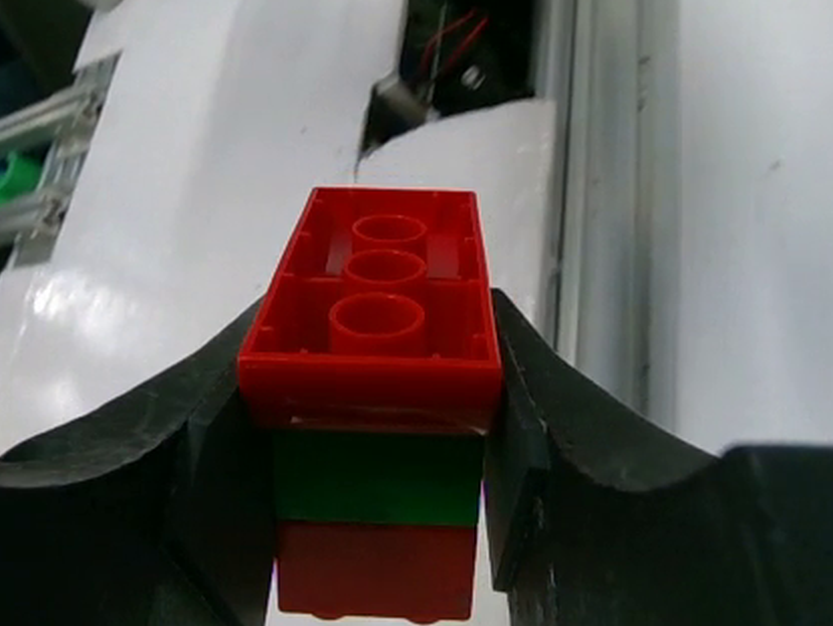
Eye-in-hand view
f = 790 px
### How long is it, the small green brick seen at (335, 478)?
Approx. 1.1 inches

